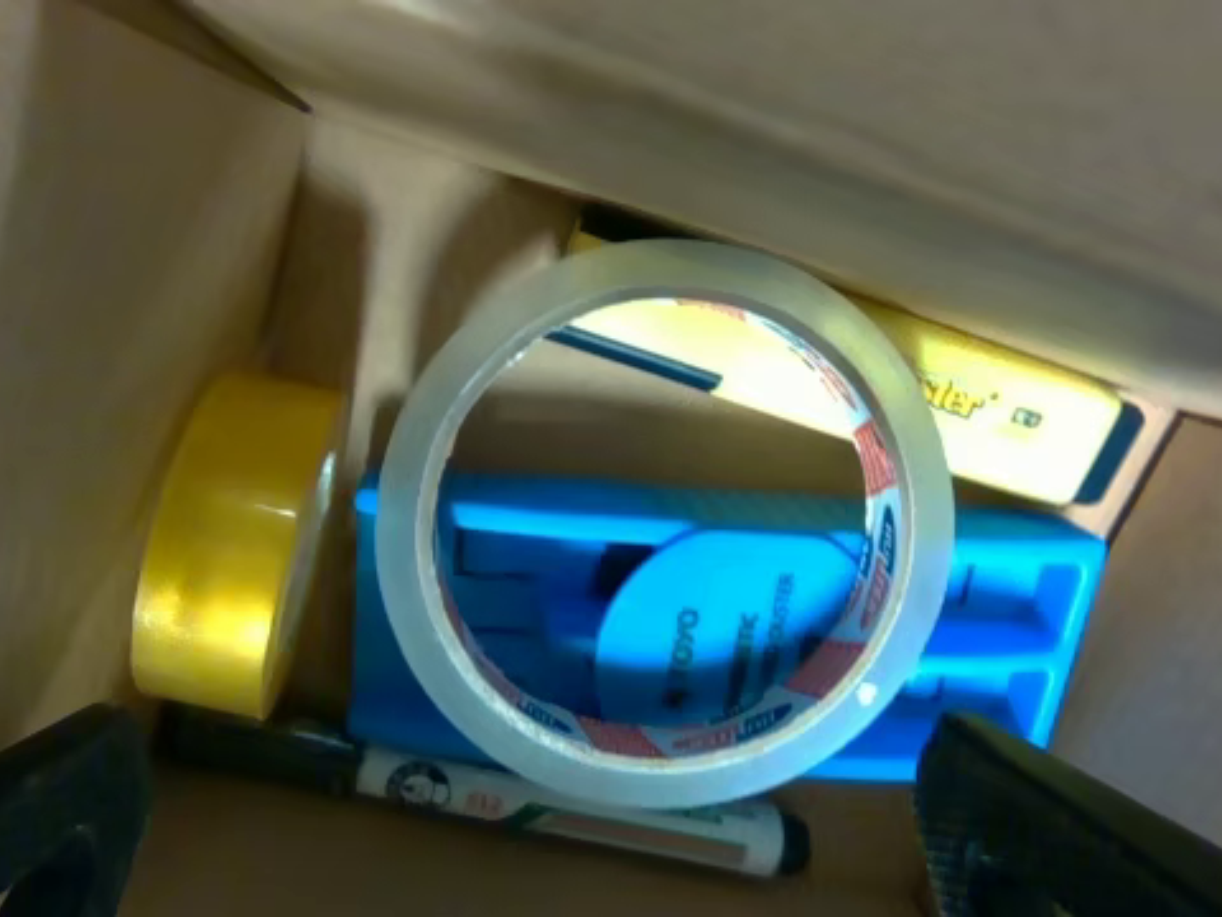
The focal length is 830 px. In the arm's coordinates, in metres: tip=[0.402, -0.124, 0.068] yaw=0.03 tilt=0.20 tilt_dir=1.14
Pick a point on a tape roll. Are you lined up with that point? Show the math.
Tape roll: at (607, 762)
Spot straight below the gripper: (494, 582)
Offset right in the picture ≈ 0.017 m
Offset up in the picture ≈ -0.025 m
Picture right, in the arm's axes = (cos(yaw), sin(yaw)) = (cos(0.03), sin(0.03)) = (1.000, 0.030)
Picture up, in the arm's axes = (-sin(yaw), cos(yaw)) = (-0.030, 1.000)
Move = offset right · picture right + offset up · picture up = 0.017 · (1.000, 0.030) + (-0.025) · (-0.030, 1.000) = (0.018, -0.024) m
New position = tip + move = (0.402, -0.124) + (0.018, -0.024) = (0.420, -0.148) m
Distance to move = √(0.018² + (-0.024)²) = 0.030 m
Lined up (within 0.02 m)? 0.030 ≥ 0.02, so no
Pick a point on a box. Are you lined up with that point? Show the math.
Box: at (154, 227)
Spot straight below the gripper: (494, 582)
Offset right in the picture ≈ -0.040 m
Offset up in the picture ≈ 0.058 m
Picture right, in the arm's axes = (cos(yaw), sin(yaw)) = (cos(0.03), sin(0.03)) = (1.000, 0.030)
Picture up, in the arm's axes = (-sin(yaw), cos(yaw)) = (-0.030, 1.000)
Move = offset right · picture right + offset up · picture up = -0.040 · (1.000, 0.030) + 0.058 · (-0.030, 1.000) = (-0.042, 0.057) m
New position = tip + move = (0.402, -0.124) + (-0.042, 0.057) = (0.360, -0.067) m
Distance to move = √((-0.042)² + 0.057²) = 0.071 m
Lined up (within 0.02 m)? 0.071 ≥ 0.02, so no
